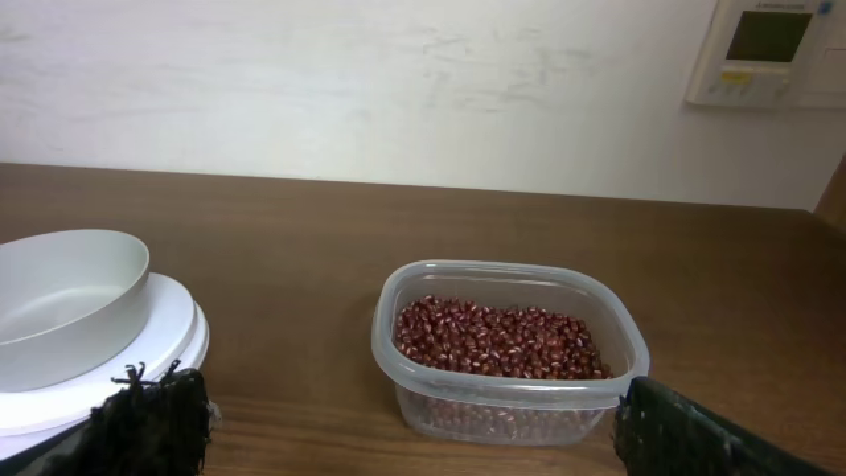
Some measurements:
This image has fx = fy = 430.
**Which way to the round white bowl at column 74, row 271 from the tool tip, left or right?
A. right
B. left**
B

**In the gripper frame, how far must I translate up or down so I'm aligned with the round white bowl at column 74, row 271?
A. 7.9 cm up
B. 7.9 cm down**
B

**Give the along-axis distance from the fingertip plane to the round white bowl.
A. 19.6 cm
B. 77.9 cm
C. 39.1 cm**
A

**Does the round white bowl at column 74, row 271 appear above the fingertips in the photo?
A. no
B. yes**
B

